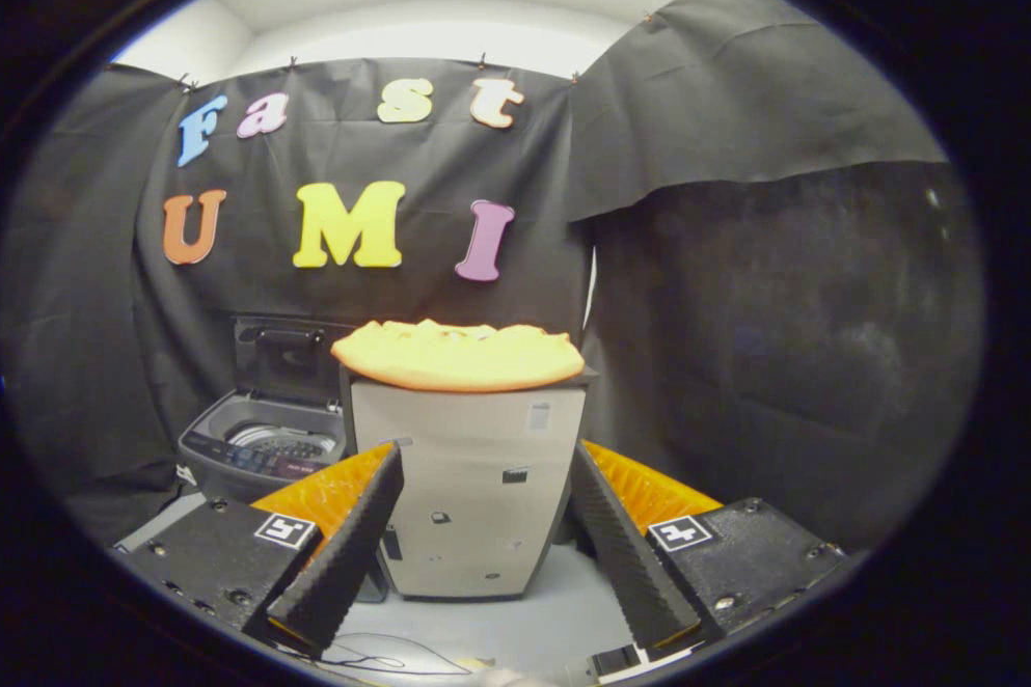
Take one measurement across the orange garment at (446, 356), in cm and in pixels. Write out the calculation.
Actual span ≈ 37.2 cm
Edge pixels: (332, 351), (583, 362)
Span in the image = √((583 - 332)² + (362 - 351)²) = 251 px
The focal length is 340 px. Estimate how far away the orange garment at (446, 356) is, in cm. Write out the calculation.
Depth = focal length · actual span / span in the image = 340 · 37.2 / 251 = 50.4 cm
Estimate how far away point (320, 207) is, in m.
0.899
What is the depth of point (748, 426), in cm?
49.1
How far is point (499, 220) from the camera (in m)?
1.067
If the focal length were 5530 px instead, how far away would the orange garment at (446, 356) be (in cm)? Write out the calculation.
Depth = focal length · actual span / span in the image = 5530 · 37.2 / 251 = 819.6 cm
